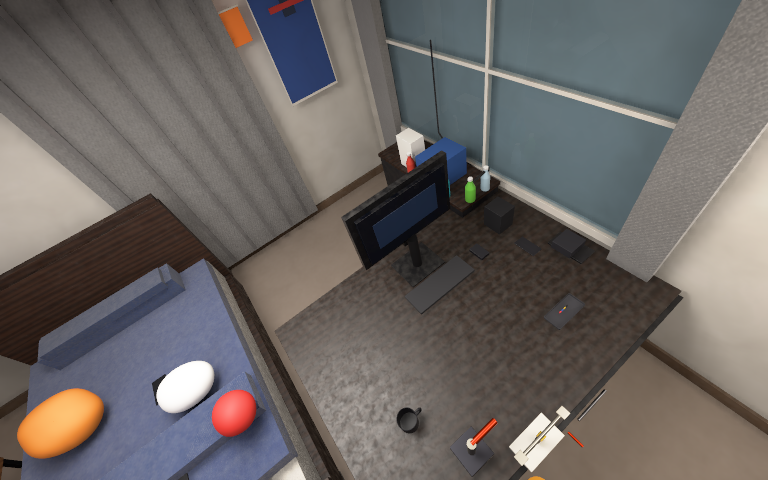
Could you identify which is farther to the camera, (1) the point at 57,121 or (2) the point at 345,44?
(2) the point at 345,44

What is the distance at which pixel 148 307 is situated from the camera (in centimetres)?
244.7

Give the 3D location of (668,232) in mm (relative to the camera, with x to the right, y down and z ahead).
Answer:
(1356, -36, 1567)

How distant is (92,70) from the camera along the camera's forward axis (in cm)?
203.6

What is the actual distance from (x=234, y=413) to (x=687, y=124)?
233.2 cm

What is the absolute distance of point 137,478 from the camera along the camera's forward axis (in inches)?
66.19

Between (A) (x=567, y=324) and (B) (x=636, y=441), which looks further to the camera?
(B) (x=636, y=441)

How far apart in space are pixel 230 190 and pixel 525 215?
248.8 cm

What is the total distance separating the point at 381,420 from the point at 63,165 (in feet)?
8.57

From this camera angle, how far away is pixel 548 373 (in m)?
1.65

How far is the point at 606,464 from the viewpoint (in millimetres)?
1954

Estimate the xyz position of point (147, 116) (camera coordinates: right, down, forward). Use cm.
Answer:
(-165.9, -86.7, 230.7)

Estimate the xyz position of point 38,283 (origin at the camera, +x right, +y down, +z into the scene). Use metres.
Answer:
(-2.310, 0.291, 2.199)

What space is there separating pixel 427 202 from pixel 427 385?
99.6 cm

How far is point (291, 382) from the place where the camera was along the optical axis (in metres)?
2.51

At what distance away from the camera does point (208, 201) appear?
2911mm

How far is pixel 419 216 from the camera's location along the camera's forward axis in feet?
6.33

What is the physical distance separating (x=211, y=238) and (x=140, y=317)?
911 mm

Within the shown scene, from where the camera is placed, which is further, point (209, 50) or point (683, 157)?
point (209, 50)

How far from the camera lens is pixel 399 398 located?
1714 mm

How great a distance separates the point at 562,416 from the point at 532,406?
212 millimetres

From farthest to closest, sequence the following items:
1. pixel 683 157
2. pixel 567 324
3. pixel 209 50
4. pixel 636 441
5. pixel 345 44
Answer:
1. pixel 345 44
2. pixel 209 50
3. pixel 636 441
4. pixel 567 324
5. pixel 683 157

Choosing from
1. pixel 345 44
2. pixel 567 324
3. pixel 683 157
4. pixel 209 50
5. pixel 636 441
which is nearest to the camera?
pixel 683 157
